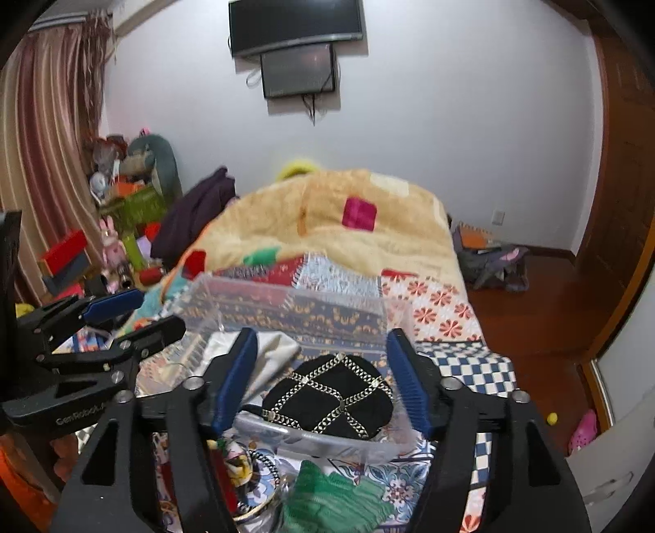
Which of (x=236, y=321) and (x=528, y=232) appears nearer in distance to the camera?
(x=236, y=321)

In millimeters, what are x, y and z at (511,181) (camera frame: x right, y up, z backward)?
(1199, 564, -1168)

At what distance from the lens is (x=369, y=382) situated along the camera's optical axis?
0.758 feet

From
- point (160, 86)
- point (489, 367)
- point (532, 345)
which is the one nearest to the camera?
point (489, 367)

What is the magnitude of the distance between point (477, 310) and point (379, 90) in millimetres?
1238

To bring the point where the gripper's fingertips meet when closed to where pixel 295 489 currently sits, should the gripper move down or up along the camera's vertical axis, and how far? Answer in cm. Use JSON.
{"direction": "down", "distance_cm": 12.5}

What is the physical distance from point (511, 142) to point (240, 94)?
1633 mm

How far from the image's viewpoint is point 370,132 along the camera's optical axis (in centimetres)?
122.3

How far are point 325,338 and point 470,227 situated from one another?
53.91 inches

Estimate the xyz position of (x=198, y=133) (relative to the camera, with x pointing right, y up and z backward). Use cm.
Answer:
(-79.6, 90.9, -134.0)

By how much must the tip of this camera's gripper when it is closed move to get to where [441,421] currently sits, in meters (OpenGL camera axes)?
(0.036, -0.010, 0.068)

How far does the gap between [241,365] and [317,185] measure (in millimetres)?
643

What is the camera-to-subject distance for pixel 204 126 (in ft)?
4.30

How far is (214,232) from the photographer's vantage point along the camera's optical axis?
70.4 cm

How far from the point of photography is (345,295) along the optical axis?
27.3 centimetres

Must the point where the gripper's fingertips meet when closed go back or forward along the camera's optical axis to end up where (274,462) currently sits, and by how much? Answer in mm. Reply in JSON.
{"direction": "forward", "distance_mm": 53}

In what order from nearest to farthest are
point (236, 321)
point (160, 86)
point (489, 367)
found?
point (489, 367) → point (236, 321) → point (160, 86)

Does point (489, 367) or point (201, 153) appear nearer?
point (489, 367)

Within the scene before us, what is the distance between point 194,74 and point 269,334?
1.73 meters

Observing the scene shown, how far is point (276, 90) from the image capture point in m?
1.08

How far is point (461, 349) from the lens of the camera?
0.32m

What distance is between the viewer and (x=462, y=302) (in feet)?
1.37

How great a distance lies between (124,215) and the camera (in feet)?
3.99

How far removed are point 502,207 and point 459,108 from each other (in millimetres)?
687

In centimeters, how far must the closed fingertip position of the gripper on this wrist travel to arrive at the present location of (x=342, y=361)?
13.6

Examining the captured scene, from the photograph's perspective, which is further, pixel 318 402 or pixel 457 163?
pixel 457 163

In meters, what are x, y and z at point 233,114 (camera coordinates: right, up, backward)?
(-0.525, 0.952, -1.255)
